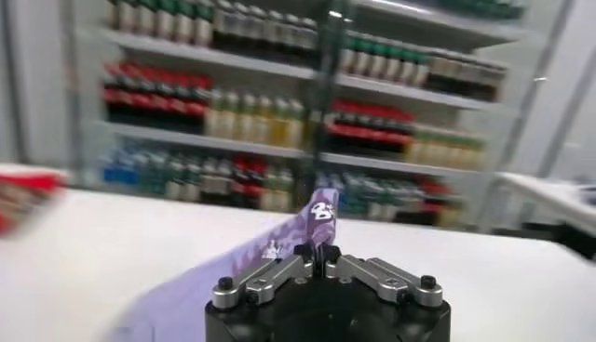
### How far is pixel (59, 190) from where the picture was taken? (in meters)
The depth is 0.56 metres.

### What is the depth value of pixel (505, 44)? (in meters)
The camera is 1.57 metres from pixel (505, 44).

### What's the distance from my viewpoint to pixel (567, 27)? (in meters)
About 2.04 metres.

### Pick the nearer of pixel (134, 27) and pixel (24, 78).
Pixel (134, 27), I think.

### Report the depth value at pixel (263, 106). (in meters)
Depth: 1.34 metres.

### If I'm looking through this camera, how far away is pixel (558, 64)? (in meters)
Its depth is about 2.12 metres.

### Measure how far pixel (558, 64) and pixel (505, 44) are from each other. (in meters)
0.94 metres or so.

